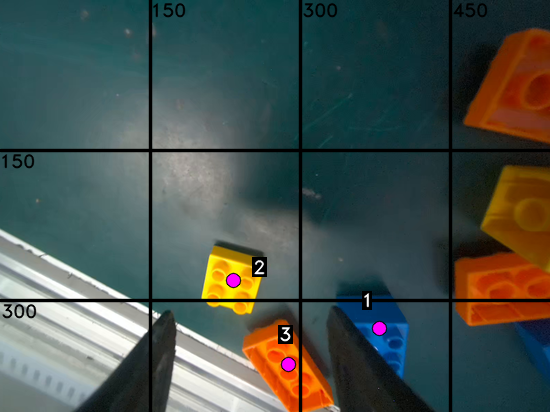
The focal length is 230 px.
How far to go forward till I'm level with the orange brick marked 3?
0.9 in.
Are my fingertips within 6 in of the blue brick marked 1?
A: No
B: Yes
B
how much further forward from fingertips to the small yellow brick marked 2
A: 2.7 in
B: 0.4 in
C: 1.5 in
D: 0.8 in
C
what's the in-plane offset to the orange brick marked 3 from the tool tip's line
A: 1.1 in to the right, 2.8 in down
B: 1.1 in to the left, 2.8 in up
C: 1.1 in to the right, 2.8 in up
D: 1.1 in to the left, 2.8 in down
A
